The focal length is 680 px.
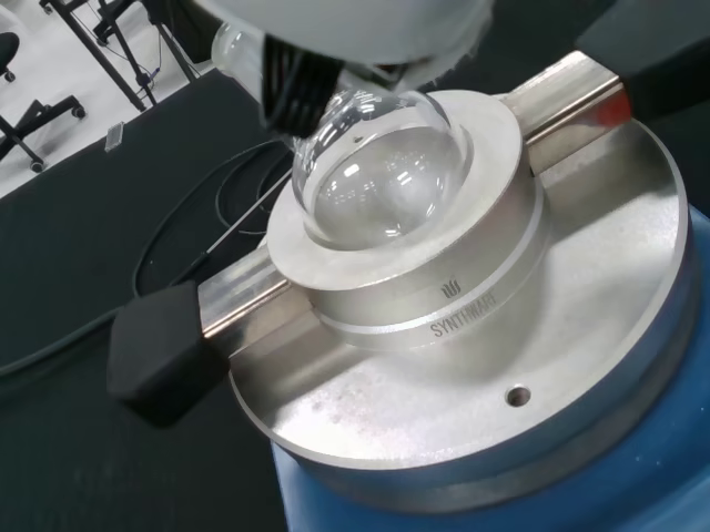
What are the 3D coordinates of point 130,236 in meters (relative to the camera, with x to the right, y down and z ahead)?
(-0.166, -0.022, 0.496)

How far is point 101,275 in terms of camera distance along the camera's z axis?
1.556 ft

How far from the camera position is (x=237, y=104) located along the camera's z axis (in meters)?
0.572

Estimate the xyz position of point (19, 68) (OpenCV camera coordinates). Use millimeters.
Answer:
(-1678, -989, 3390)

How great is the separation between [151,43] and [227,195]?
259.3 cm

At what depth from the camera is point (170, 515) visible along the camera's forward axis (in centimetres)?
30.1

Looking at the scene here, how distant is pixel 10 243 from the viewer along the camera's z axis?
1.894 feet

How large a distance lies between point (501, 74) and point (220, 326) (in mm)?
296

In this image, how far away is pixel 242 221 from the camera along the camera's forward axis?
436 mm

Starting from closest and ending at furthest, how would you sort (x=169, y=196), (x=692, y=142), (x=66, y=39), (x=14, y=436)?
(x=692, y=142) < (x=14, y=436) < (x=169, y=196) < (x=66, y=39)

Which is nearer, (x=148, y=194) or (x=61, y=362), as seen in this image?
(x=61, y=362)

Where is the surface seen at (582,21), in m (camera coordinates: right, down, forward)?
(0.141, -0.154, 0.428)

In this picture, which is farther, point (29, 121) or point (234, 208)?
point (29, 121)

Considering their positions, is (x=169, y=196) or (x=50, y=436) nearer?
(x=50, y=436)

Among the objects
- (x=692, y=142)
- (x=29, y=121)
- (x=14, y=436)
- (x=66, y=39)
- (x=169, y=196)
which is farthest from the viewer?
(x=66, y=39)

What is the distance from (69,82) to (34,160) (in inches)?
24.22

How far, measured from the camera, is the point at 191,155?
1.785ft

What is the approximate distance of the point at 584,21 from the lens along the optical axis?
1.404 ft

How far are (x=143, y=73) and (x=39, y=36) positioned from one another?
125.3 cm

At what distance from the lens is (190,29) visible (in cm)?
245.5

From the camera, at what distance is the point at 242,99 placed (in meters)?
0.576

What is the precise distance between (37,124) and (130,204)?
249.1 centimetres

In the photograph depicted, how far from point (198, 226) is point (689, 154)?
302mm
